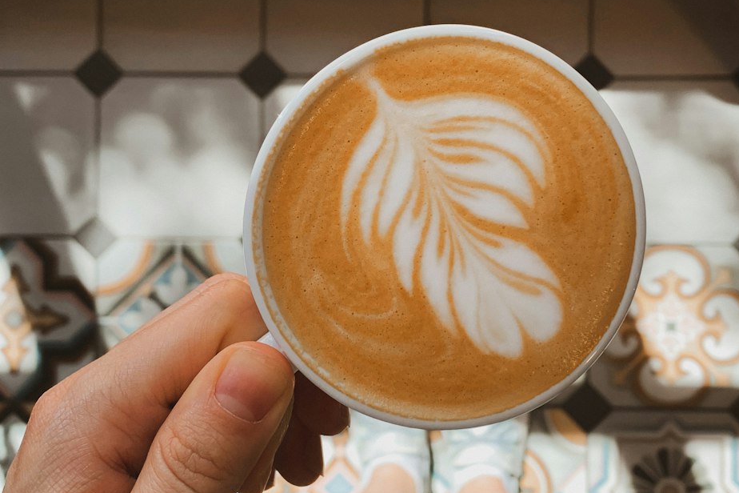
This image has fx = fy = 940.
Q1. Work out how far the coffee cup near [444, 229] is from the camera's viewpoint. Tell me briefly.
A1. The camera is 22.1 centimeters from the coffee cup near [444, 229].

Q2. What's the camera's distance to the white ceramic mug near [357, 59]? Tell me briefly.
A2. About 22.3 centimeters from the camera.

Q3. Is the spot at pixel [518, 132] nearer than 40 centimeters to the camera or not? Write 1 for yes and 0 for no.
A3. 1

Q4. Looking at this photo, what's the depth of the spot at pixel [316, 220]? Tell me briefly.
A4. About 22.3 centimeters.

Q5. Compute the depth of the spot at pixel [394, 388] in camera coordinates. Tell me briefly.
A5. It's about 22.3 centimeters away.

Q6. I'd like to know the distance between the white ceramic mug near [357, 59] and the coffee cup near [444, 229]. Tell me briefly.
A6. Just about 4.5 centimeters.

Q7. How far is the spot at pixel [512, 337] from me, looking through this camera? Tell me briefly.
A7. I'd estimate 22.3 centimeters.

